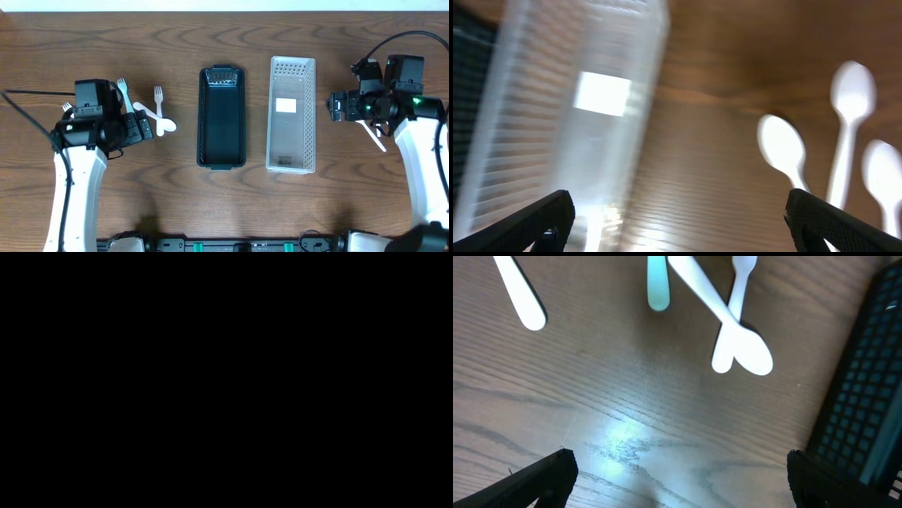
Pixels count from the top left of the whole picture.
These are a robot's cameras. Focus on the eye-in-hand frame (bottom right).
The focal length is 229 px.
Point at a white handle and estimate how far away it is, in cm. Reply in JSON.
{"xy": [519, 295], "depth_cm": 22.2}
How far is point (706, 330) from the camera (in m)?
0.243
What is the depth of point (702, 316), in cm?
24.1
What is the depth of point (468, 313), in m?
0.222
